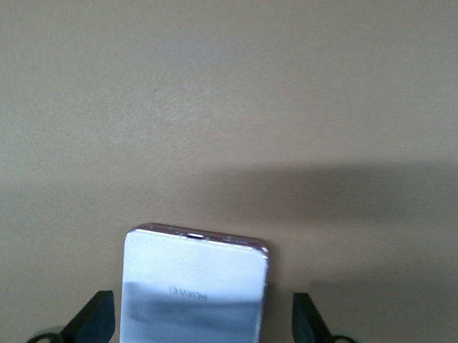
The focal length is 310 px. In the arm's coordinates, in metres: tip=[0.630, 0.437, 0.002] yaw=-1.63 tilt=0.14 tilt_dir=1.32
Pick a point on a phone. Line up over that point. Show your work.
Phone: pixel (195, 307)
Where the gripper would land: (206, 300)
Error right in the picture: about -0.003 m
Error up in the picture: about 0.002 m
Picture right, in the arm's axes = (cos(yaw), sin(yaw)) = (cos(-1.63), sin(-1.63)) = (-0.059, -0.998)
Picture up, in the arm's axes = (-sin(yaw), cos(yaw)) = (0.998, -0.059)
Move = error right * picture right + error up * picture up = -0.003 * (-0.059, -0.998) + 0.002 * (0.998, -0.059) = (0.002, 0.003) m
Goal = tip + move = (0.630, 0.437) + (0.002, 0.003) = (0.632, 0.440) m
Distance to move = sqrt(0.002^2 + 0.003^2) = 0.004 m
Lined up already (within 0.02 m)? 0.004 < 0.02, so yes
